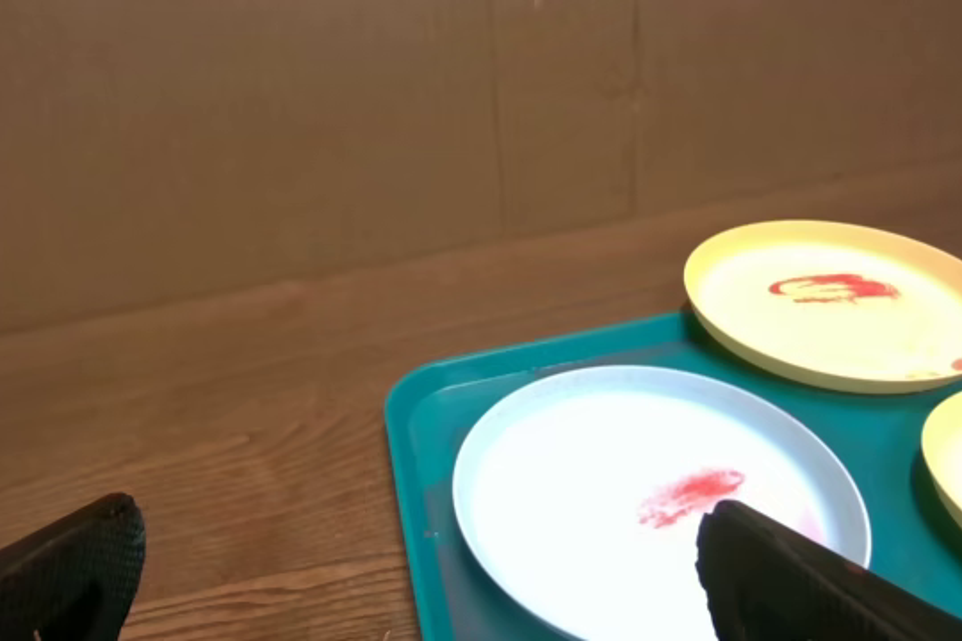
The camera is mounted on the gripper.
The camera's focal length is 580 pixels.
Prompt: In terms of the image's left and right, which way does the pale plate at (957, 430) go to reach the white plate at (608, 453)?
Response: Left

Prompt: To reach the tray at (929, 559), which way would the white plate at (608, 453) need to slide across the image, right or left?
Response: Right

Prompt: fingertips short of the white plate at (608, 453) after moving the gripper 4 inches forward? Yes or no?
Response: Yes

Prompt: In the image, should the pale plate at (957, 430) move up or down to reach the tray at (929, 559)?
Response: Down

